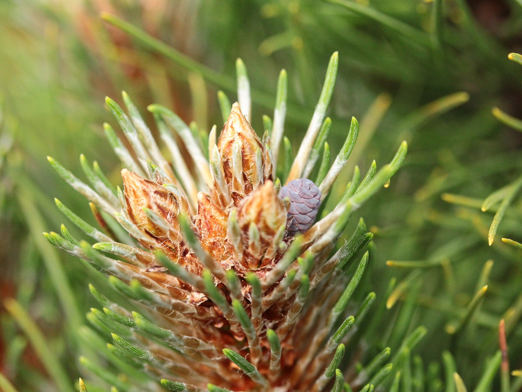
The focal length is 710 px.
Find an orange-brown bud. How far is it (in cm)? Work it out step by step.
Location: (246, 149)
Opposite edges: (236, 102), (243, 195)
Size in pixels = sqrt((243 - 236)^2 + (195 - 102)^2) = 93 px
Physical size ≈ 1.3 cm
Depth = focal length * physical size / size in pixels = 710 * 1.3 / 93 = 9.9 cm
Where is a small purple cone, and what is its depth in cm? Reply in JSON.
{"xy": [301, 204], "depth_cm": 9.6}
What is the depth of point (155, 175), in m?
0.100
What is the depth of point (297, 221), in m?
0.097
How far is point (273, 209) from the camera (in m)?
0.088
